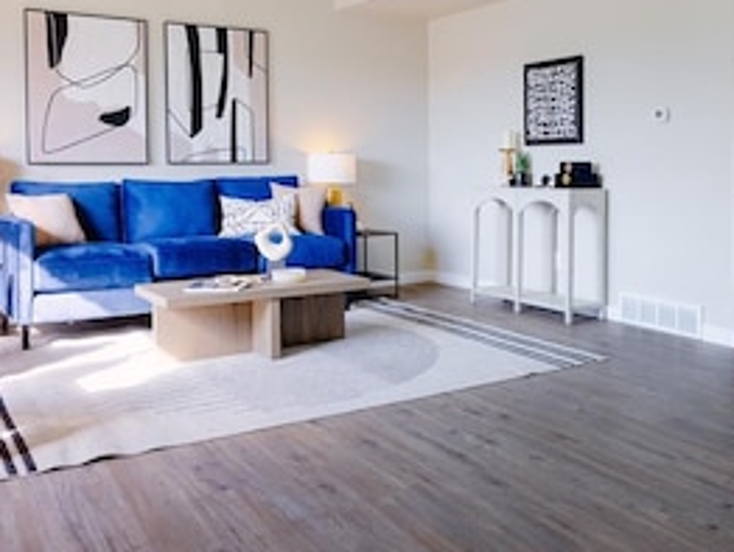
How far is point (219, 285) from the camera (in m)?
4.340
